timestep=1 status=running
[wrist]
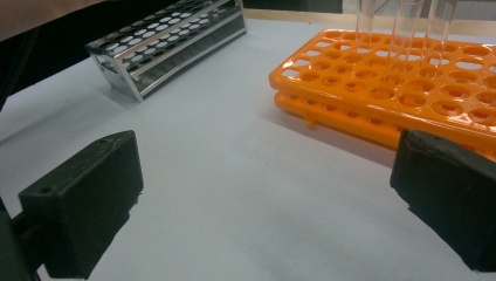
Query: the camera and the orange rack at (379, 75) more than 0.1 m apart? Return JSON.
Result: {"value": true}
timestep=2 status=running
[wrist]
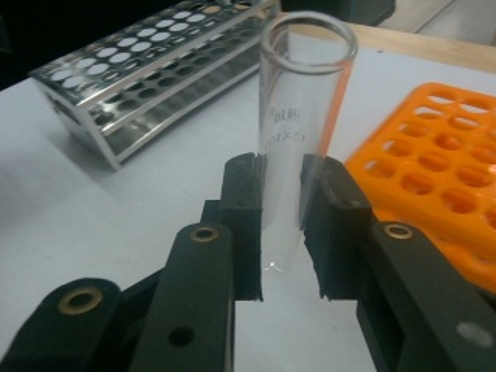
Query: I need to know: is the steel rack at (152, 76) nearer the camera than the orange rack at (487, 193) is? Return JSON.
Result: {"value": false}
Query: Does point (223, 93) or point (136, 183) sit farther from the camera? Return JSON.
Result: {"value": "point (223, 93)"}
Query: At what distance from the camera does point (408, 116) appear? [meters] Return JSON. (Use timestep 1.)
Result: {"value_m": 0.186}
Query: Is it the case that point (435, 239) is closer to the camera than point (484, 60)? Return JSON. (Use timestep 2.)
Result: {"value": true}
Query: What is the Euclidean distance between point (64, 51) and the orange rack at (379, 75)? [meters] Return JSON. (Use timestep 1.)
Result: {"value_m": 0.680}
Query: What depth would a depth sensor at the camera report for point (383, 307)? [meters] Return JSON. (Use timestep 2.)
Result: {"value_m": 0.071}
